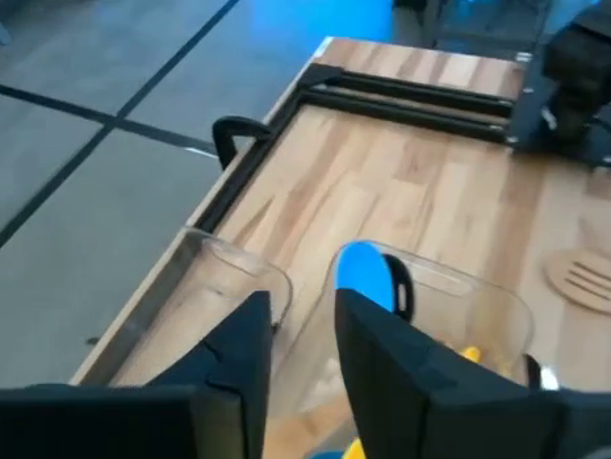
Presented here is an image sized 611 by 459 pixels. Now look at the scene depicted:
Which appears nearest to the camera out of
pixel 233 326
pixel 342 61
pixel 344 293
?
pixel 233 326

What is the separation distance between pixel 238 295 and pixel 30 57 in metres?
2.936

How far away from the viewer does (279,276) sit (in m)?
0.508

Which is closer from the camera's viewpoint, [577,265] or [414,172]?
[577,265]

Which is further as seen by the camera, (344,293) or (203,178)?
(203,178)

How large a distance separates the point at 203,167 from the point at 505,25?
1573mm

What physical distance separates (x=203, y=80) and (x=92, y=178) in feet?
2.577

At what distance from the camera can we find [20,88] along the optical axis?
239.3cm

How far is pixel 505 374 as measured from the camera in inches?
16.67

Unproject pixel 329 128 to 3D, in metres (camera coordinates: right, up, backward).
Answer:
(0.035, 0.154, -0.657)

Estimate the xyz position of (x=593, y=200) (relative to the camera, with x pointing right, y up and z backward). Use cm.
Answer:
(34.1, 3.4, -53.5)

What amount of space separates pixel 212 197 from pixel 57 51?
272.7cm

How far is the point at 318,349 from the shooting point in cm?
45.3

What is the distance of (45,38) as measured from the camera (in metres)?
2.706

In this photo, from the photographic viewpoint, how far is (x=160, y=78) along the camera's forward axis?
2.293m

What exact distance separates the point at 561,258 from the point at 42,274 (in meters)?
1.712

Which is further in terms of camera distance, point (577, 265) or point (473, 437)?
point (577, 265)

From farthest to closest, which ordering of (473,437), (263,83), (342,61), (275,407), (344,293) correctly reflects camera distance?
(263,83) > (342,61) > (275,407) > (344,293) > (473,437)

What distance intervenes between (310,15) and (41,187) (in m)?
1.750

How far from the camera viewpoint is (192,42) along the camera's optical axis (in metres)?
2.474

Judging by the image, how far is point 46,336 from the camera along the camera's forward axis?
1419mm

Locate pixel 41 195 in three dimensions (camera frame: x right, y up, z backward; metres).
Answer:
(-1.209, 0.157, -1.844)

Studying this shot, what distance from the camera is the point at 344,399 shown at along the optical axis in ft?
1.151
